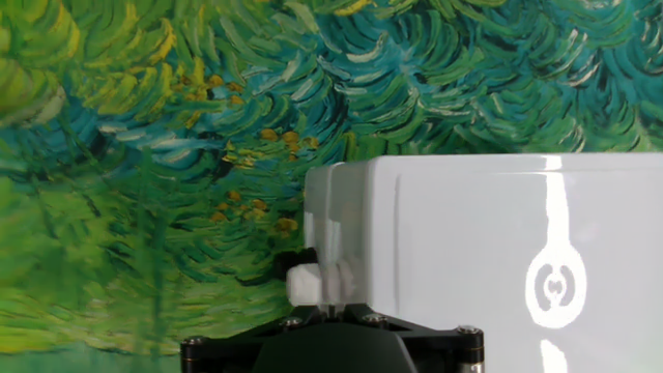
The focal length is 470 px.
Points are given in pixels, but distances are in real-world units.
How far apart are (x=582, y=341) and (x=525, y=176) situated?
0.112 meters

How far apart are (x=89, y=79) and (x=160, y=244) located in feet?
0.494

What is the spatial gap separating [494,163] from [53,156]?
34.7 centimetres

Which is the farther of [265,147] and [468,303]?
[265,147]

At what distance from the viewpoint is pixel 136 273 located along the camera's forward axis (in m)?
0.409

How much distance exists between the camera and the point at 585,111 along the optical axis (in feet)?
1.715

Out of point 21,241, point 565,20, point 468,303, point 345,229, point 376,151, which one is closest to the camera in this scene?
point 468,303

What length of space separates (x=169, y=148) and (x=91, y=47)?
0.339 feet

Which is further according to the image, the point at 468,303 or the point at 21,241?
the point at 21,241

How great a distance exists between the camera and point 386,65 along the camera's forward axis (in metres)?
0.463

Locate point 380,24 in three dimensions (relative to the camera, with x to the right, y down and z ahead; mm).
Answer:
(44, -165, 460)

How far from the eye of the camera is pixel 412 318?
26.6 cm

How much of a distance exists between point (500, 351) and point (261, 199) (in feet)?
0.799

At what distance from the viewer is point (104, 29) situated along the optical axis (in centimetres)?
39.6

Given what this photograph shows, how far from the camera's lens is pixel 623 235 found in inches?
12.01

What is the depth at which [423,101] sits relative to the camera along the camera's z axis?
1.555 ft

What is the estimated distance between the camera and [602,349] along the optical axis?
0.303 meters

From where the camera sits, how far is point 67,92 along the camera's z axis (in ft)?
1.280

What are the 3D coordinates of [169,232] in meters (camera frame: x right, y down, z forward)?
(-0.147, 0.035, 0.415)

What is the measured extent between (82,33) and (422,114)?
0.315 metres

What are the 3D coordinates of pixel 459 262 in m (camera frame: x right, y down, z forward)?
(0.072, 0.041, 0.274)

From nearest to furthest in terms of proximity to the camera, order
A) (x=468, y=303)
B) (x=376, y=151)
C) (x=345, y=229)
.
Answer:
(x=468, y=303), (x=345, y=229), (x=376, y=151)

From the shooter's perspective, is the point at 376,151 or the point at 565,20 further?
the point at 565,20
